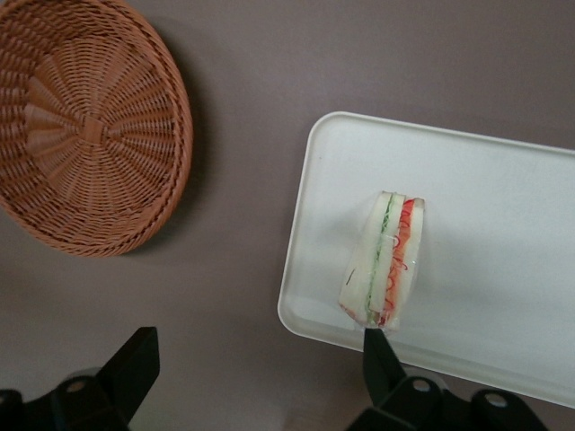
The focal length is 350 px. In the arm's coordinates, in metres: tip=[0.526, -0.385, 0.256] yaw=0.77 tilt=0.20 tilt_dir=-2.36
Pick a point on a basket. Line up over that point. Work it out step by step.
Basket: at (96, 118)
Where the gripper would land: (321, 229)
Error right in the picture ≈ -0.267 m
Error up in the picture ≈ 0.132 m
Picture right, in the arm's axes = (cos(yaw), sin(yaw)) = (cos(0.77), sin(0.77)) = (0.718, 0.696)
Picture up, in the arm's axes = (-sin(yaw), cos(yaw)) = (-0.696, 0.718)
Move = error right × picture right + error up × picture up = -0.267 × (0.718, 0.696) + 0.132 × (-0.696, 0.718) = (-0.284, -0.091) m
Target = tip + move = (0.526, -0.385) + (-0.284, -0.091) = (0.242, -0.476) m
Length of the move = √((-0.284)² + (-0.091)²) = 0.298 m
Lined up before moving (within 0.02 m)? 0.298 ≥ 0.02, so no
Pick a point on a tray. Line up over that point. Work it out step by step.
Tray: at (488, 319)
Where the gripper would land: (321, 229)
Error right in the picture ≈ 0.186 m
Error up in the picture ≈ -0.097 m
Picture right, in the arm's axes = (cos(yaw), sin(yaw)) = (cos(0.77), sin(0.77)) = (0.718, 0.696)
Picture up, in the arm's axes = (-sin(yaw), cos(yaw)) = (-0.696, 0.718)
Move = error right × picture right + error up × picture up = 0.186 × (0.718, 0.696) + (-0.097) × (-0.696, 0.718) = (0.201, 0.060) m
Target = tip + move = (0.526, -0.385) + (0.201, 0.060) = (0.727, -0.325) m
Length of the move = √(0.201² + 0.060²) = 0.210 m
Lined up before moving (within 0.02 m)? 0.210 ≥ 0.02, so no
